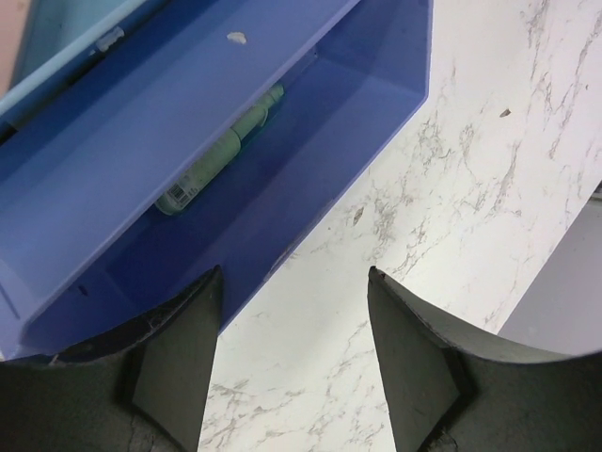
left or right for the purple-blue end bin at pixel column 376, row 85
My answer: right.
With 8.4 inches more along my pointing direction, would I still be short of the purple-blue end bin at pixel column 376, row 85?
no
